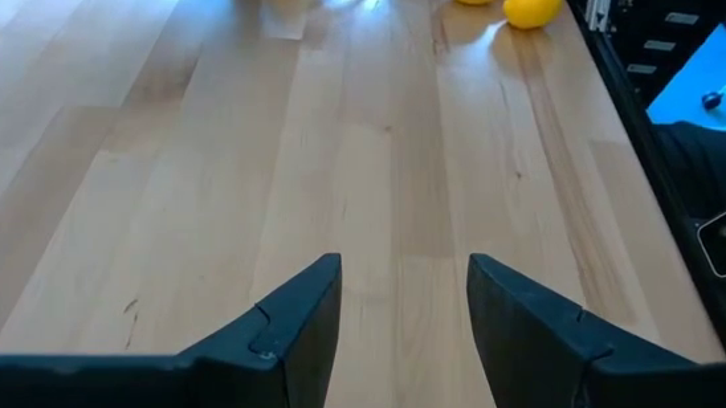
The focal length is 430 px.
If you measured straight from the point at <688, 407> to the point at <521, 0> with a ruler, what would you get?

roughly 0.517 m

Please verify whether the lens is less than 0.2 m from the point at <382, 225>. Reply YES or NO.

NO

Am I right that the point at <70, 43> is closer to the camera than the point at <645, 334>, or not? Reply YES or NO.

NO

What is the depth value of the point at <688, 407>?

roughly 0.041 m

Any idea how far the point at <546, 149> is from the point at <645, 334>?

roughly 0.172 m

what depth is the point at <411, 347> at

roughly 0.275 m

